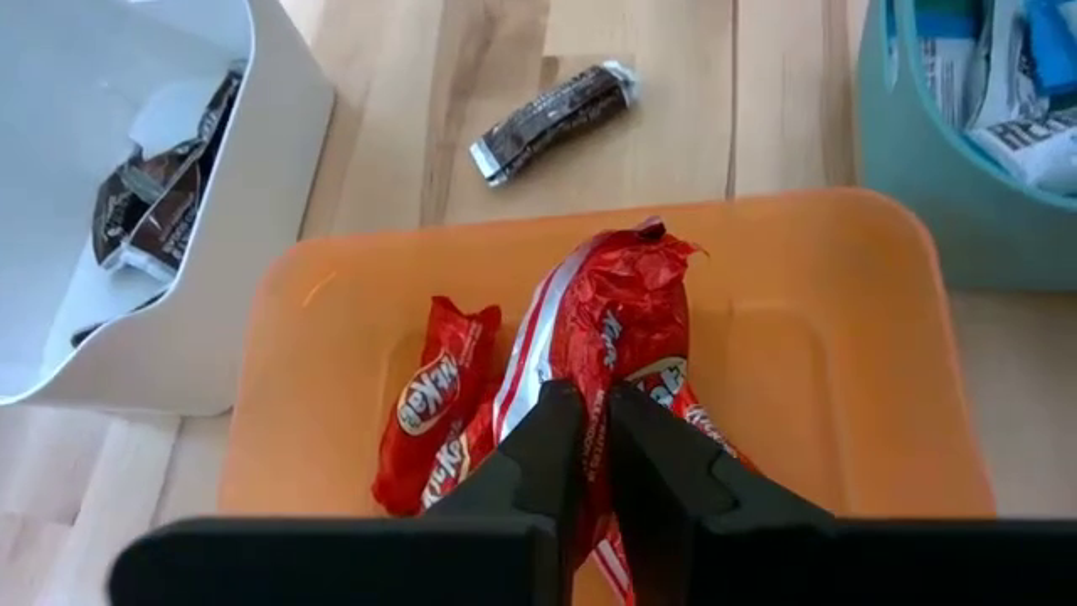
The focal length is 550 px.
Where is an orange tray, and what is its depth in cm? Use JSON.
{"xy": [825, 376], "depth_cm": 18.2}
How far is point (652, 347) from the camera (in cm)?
11.8
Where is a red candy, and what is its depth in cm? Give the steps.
Position in the image: (435, 406)
Edge pixels: (401, 394), (469, 419)
Span in the image = √((469 - 401)² + (419 - 394)²) = 72 px
Actual span ≈ 2.5 cm
Depth = focal length · actual span / span in the image = 550 · 2.5 / 72 = 19.1 cm
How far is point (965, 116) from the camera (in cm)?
18.4
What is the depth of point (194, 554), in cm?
3.6
